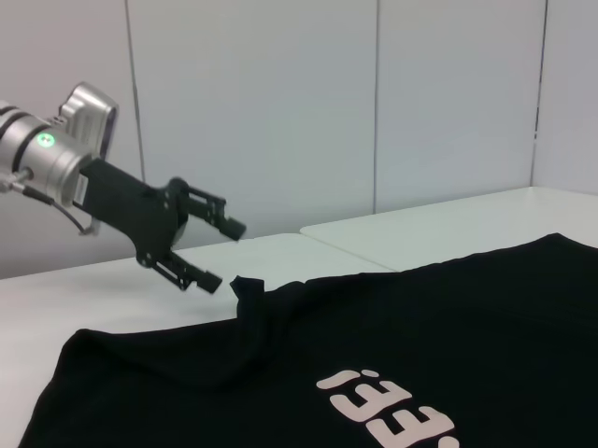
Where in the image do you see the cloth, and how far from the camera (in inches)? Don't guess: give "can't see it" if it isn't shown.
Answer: (x=245, y=285), 22 in
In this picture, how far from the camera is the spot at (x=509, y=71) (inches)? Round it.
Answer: 45 in
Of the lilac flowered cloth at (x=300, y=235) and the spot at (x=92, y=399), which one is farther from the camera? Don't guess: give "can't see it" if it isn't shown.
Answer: can't see it
